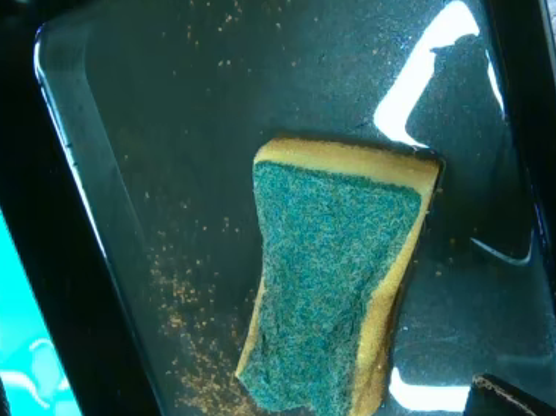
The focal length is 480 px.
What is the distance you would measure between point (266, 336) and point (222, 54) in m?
0.100

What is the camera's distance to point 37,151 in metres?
0.193

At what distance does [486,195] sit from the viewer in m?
0.151

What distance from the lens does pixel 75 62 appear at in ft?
0.632

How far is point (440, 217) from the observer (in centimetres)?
15.8

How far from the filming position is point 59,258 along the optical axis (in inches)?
7.56

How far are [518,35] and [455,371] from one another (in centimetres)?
10.8

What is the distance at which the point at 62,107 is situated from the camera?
0.658 ft

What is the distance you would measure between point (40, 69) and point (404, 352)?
0.186 metres

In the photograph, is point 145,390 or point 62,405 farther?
point 62,405

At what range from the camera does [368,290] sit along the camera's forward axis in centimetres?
14.9

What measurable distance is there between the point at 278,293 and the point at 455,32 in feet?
0.311

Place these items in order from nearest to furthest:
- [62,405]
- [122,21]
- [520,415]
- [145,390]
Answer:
[520,415] < [122,21] < [145,390] < [62,405]

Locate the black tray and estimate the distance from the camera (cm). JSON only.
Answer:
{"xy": [106, 153], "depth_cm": 19.9}

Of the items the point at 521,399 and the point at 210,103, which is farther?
the point at 210,103

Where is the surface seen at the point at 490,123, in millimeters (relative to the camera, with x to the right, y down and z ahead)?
(62, -25, 146)

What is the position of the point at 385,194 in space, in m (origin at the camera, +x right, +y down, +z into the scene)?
(0.029, -0.004, 0.135)

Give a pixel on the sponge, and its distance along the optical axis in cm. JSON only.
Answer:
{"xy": [333, 292], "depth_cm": 14.9}

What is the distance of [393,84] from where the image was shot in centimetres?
15.3
